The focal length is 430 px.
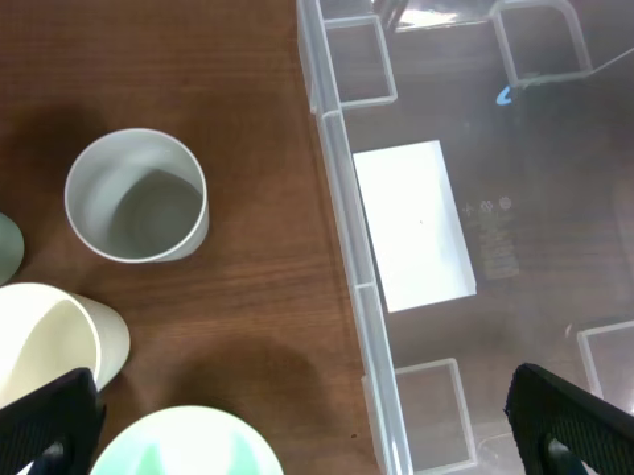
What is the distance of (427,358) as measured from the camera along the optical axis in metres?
0.32

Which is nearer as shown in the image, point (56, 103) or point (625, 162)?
point (56, 103)

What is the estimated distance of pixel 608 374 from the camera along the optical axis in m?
0.33

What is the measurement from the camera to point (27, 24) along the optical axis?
335 mm

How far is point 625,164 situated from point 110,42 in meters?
0.44

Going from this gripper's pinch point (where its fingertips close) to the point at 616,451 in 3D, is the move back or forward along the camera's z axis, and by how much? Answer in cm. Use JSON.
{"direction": "back", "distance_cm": 3.0}

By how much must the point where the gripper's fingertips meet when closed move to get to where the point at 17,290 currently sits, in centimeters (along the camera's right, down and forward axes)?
(-15.9, -0.5, 13.1)

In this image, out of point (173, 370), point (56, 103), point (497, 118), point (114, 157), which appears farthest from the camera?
point (497, 118)

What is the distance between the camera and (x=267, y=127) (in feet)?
1.11

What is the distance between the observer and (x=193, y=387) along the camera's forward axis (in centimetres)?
30.2

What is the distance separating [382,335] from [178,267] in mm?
183

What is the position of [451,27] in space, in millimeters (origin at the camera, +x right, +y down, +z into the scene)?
(114, -180, 367)

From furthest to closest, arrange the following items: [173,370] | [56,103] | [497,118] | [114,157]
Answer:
[497,118]
[56,103]
[173,370]
[114,157]

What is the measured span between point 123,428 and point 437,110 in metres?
0.34

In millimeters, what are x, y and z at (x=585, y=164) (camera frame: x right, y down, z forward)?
(224, -61, 359)

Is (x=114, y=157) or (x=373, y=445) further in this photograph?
(x=373, y=445)

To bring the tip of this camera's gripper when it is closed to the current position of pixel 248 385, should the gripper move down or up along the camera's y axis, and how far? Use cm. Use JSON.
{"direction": "down", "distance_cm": 7.2}

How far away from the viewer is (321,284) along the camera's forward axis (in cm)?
32.3

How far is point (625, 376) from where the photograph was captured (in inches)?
13.11

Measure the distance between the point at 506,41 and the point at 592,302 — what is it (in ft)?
0.75

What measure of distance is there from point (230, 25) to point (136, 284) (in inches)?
8.73

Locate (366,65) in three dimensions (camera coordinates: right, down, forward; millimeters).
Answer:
(41, -142, 353)

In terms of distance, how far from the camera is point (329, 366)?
313 millimetres

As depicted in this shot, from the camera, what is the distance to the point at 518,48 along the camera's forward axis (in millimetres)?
370

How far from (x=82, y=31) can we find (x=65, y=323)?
0.23 meters

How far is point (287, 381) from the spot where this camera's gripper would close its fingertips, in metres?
0.23

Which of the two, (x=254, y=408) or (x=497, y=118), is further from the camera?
(x=497, y=118)
